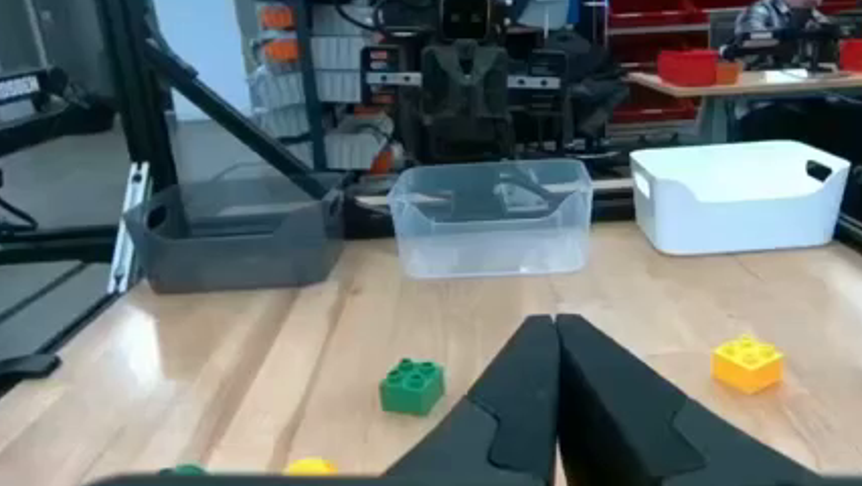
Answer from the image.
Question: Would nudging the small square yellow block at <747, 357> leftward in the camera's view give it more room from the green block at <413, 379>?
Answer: no

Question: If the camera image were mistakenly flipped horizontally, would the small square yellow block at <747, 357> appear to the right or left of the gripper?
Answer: left

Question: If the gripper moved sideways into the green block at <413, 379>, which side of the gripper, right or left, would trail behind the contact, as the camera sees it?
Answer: right

